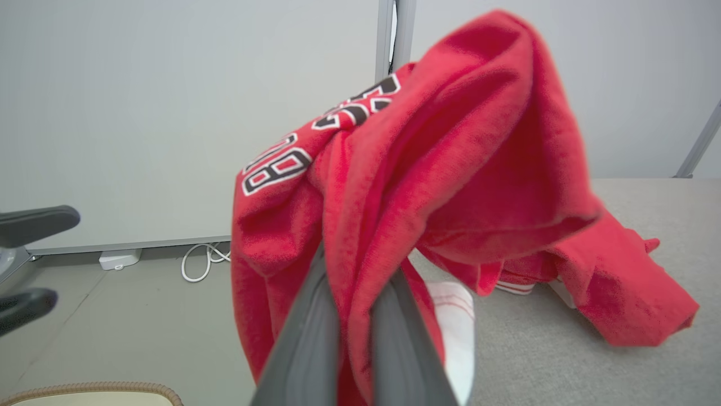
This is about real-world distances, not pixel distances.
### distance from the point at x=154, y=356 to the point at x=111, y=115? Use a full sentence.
A straight line from the point at x=154, y=356 to the point at x=111, y=115 would be 51.2 cm long.

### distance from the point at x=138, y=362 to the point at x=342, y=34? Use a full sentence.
A straight line from the point at x=138, y=362 to the point at x=342, y=34 would be 78.7 cm long.

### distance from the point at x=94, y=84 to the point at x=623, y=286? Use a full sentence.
A straight line from the point at x=94, y=84 to the point at x=623, y=286 would be 85.0 cm long.

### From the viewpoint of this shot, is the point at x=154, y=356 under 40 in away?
yes

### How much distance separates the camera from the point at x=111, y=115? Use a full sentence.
The distance between the lens and the point at x=111, y=115 is 56.6 cm.

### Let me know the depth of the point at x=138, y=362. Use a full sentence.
The point at x=138, y=362 appears at a camera distance of 53.6 cm.

